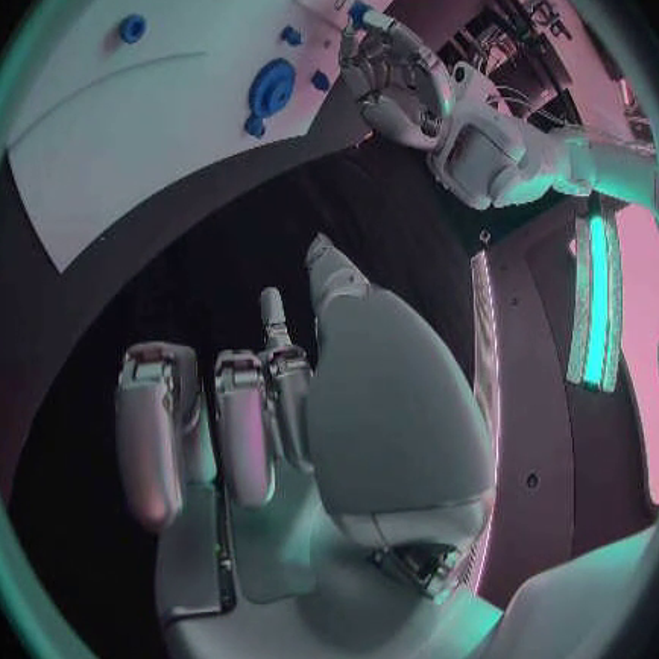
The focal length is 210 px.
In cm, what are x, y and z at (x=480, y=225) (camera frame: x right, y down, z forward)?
(164.3, -90.6, 177.4)

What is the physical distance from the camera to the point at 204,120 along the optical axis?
0.137m

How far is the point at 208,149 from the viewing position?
0.171 meters

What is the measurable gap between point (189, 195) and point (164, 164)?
0.256 feet

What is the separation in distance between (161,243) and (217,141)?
13.5cm

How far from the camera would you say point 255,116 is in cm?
17.6

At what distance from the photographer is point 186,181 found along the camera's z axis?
187mm

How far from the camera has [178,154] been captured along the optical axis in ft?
0.459

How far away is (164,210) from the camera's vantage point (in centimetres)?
18.4

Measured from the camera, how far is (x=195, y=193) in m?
0.216

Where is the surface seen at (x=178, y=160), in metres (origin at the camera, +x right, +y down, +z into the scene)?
(-0.150, -0.136, 0.145)

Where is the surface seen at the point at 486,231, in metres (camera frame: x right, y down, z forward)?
(1.716, -0.857, 1.764)

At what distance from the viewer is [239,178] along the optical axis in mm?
280

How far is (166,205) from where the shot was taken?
0.182 metres
